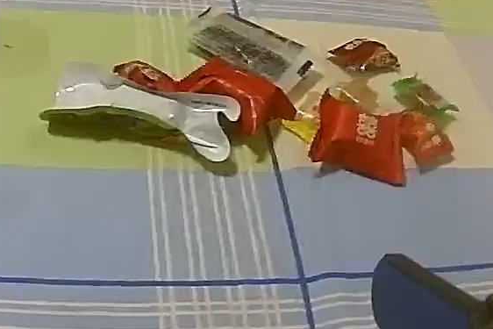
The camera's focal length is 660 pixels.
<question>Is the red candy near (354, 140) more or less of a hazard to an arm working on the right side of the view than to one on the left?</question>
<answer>more</answer>
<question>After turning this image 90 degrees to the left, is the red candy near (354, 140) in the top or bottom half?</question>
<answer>top</answer>
